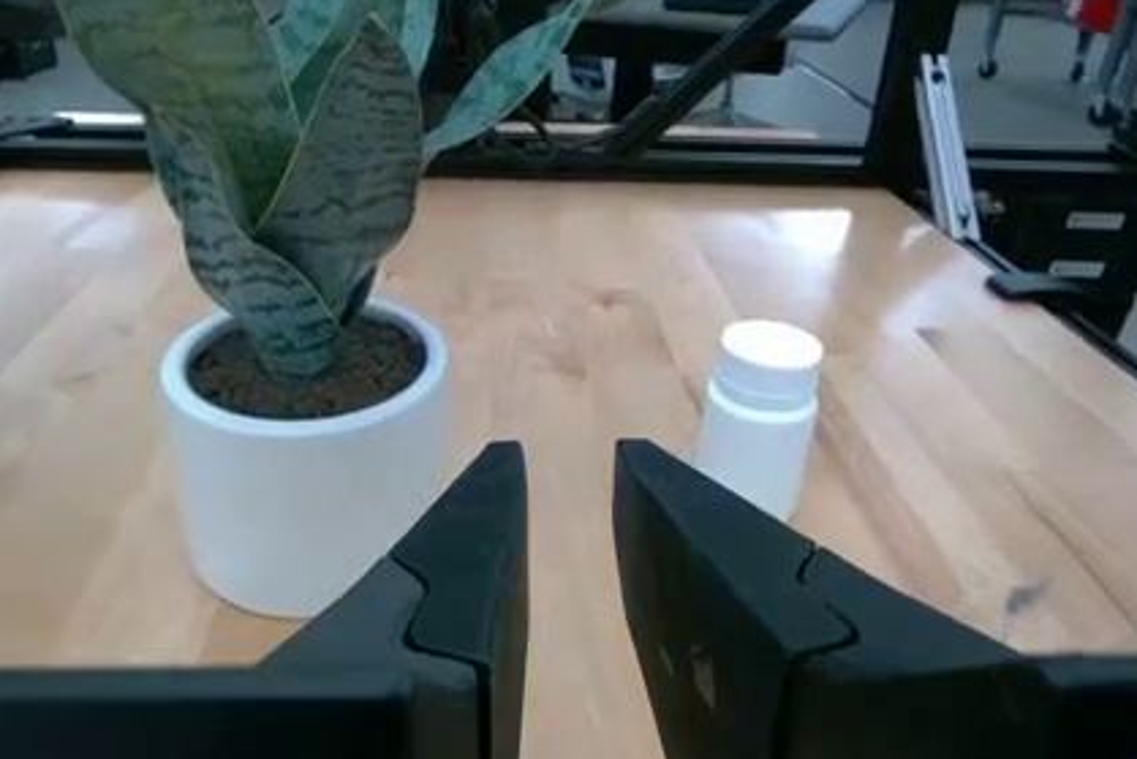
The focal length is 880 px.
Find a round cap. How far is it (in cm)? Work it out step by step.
Pixel: (773, 355)
Edges: (720, 356), (817, 368)
Size in pixels = √((817 - 720)² + (368 - 356)²) = 98 px
Physical size ≈ 3.3 cm
Distance = focal length · physical size / size in pixels = 880 · 3.3 / 98 = 29.6 cm
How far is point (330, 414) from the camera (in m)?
0.269
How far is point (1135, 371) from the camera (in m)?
0.446
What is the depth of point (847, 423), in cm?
39.9
